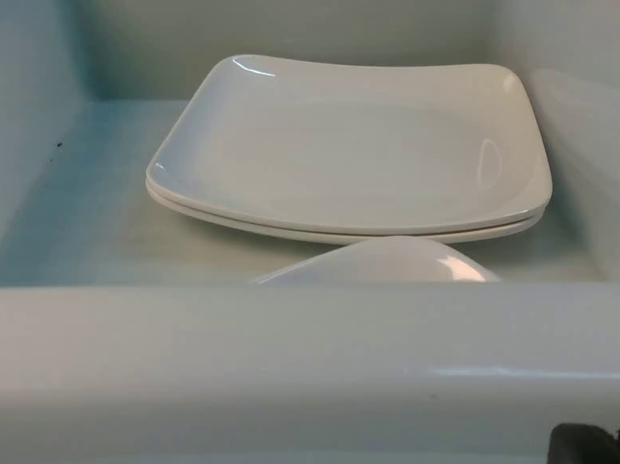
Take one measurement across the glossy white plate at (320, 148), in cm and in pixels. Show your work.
True size ≈ 23.0 cm
Opposite edges: (165, 139), (544, 153)
Size in the image = sqrt((544 - 165)^2 + (153 - 139)^2) = 379 px
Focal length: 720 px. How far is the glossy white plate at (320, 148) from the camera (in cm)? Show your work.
Depth = focal length * true size / size in the image = 720 * 23.0 / 379 = 43.7 cm
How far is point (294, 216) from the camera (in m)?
0.385
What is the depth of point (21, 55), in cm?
45.3
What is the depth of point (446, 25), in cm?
55.5
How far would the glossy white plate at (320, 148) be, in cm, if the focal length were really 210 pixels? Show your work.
Depth = focal length * true size / size in the image = 210 * 23.0 / 379 = 12.7 cm
